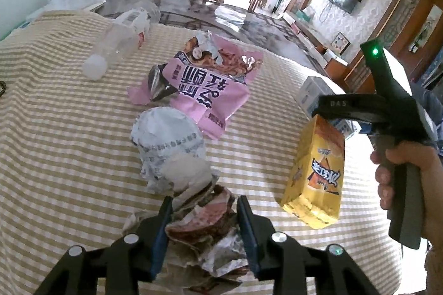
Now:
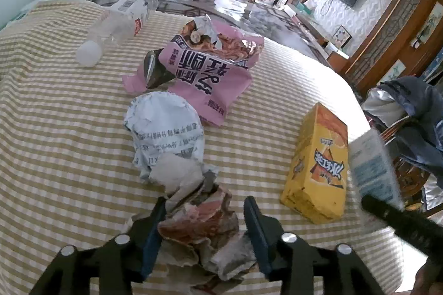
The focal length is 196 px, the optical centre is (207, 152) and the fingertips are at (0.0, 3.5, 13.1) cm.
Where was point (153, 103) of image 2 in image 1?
[156, 118]
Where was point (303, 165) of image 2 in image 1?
[301, 173]
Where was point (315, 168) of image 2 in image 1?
[312, 176]
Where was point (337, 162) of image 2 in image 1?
[334, 171]
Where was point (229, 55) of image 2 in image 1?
[228, 70]
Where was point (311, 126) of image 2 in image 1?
[309, 137]
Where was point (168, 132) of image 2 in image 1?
[171, 143]
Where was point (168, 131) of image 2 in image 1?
[171, 143]
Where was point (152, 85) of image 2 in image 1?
[155, 98]
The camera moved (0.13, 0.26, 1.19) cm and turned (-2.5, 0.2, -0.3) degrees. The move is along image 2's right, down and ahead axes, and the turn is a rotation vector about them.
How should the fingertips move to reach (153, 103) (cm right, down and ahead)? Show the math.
Match in image 1: (156, 118)
Lens distortion: small
Without the rotation = (156, 118) rotated by (2.5, -0.2, 0.3) degrees = (155, 109)
Shift in y = 109 - 103 = 6 px, too small to triangulate
Depth ~ 11.3 cm
Right of the camera ~ -3.3 cm
Down from the camera ~ -3.0 cm
Offset = (right, down, depth) - fingertips = (-3.3, -3.0, 11.3) - (0.0, 3.5, 13.1) = (-3.3, -6.5, -1.8) cm
Would the fingertips close on that exact spot? no
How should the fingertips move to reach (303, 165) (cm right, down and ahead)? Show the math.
Match in image 1: (301, 173)
Lens distortion: small
Without the rotation = (301, 173) rotated by (2.5, -0.2, 0.3) degrees = (300, 165)
Shift in x = 300 - 303 = -3 px, too small to triangulate
Depth ~ 16.3 cm
Right of the camera ~ 8.7 cm
Down from the camera ~ 1.2 cm
Offset = (right, down, depth) - fingertips = (8.7, 1.2, 16.3) - (0.0, 3.5, 13.1) = (8.7, -2.3, 3.2) cm
Would the fingertips close on that exact spot? no
